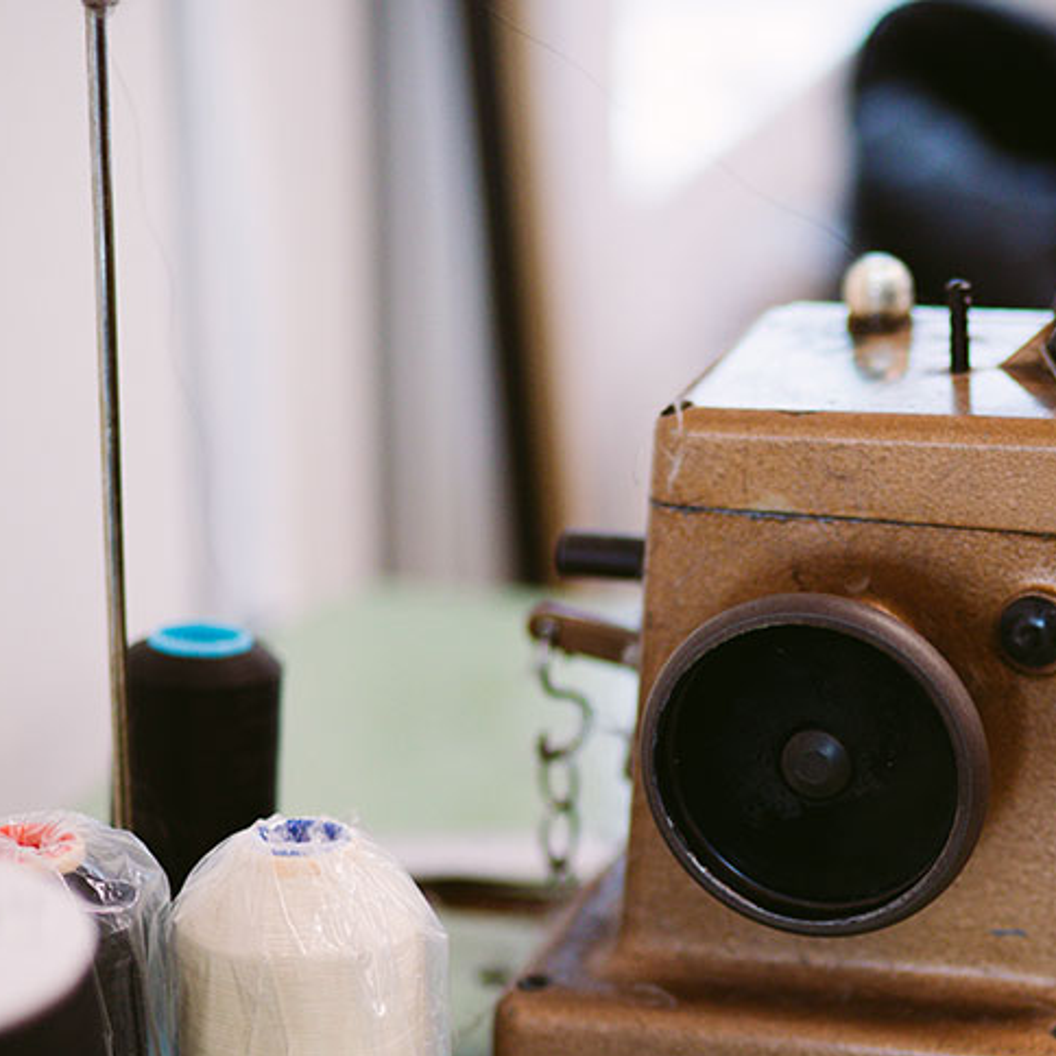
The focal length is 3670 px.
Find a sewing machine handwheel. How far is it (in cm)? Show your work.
Pixel: (812, 764)
Edge pixels: (670, 657), (956, 871)
Size in pixels = √((956 − 670)² + (871 − 657)²) = 357 px
Actual size ≈ 9.7 cm
Depth = focal length × actual size ÷ size in pixels = 3670 × 9.7 ÷ 357 = 99.7 cm
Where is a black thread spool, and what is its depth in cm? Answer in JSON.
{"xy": [123, 1048], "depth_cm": 93.2}
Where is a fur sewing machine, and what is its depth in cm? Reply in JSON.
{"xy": [1020, 795], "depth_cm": 100.9}
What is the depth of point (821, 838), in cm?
100.3
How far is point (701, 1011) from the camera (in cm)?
102.1
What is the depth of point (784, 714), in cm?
99.4
